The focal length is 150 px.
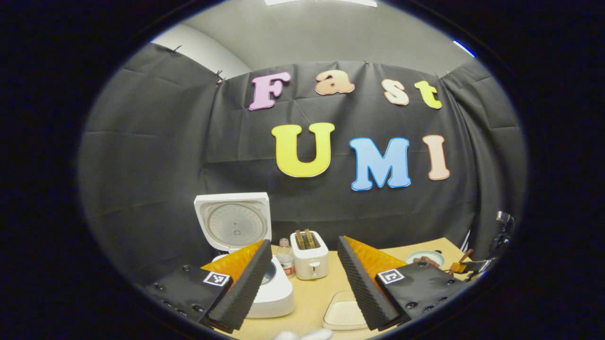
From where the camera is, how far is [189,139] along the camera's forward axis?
2.531 feet

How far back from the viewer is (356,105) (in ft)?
2.579

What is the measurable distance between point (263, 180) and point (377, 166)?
0.660 m

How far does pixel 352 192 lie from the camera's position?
0.785 m

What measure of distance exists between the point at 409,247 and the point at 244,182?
1.082 meters

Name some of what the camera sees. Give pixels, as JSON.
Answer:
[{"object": "rice cooker", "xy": [275, 298]}]

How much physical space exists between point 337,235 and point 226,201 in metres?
0.662

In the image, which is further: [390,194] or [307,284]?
[390,194]

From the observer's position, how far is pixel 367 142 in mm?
764

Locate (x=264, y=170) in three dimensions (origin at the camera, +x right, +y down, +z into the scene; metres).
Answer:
(-0.226, -0.010, 0.866)

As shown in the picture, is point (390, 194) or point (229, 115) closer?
point (390, 194)

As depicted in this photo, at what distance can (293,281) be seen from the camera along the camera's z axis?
0.469m

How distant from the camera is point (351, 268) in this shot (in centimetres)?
9.0

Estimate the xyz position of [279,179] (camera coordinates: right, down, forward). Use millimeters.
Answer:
(-135, 48, 851)

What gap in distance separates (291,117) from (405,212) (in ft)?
3.118

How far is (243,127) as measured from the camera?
0.907 metres

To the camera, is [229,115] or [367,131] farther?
[229,115]

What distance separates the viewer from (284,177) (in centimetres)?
84.6
